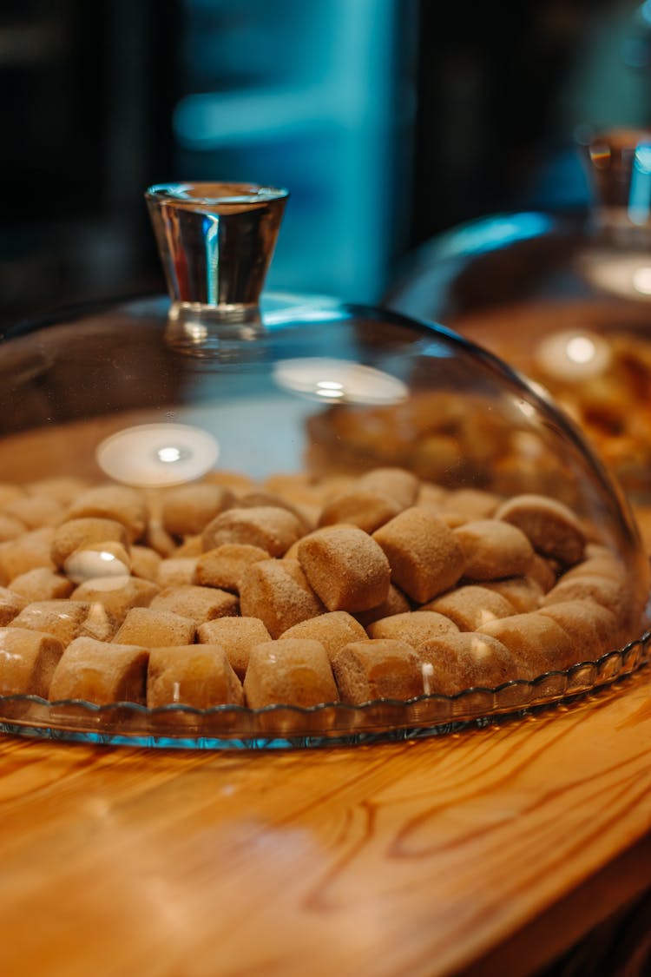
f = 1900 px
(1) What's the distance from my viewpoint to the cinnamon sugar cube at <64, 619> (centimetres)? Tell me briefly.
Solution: The cinnamon sugar cube at <64, 619> appears at a camera distance of 67.9 cm.
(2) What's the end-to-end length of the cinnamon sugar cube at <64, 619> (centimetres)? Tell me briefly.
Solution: Measured along its longest side, the cinnamon sugar cube at <64, 619> is about 3.5 cm.
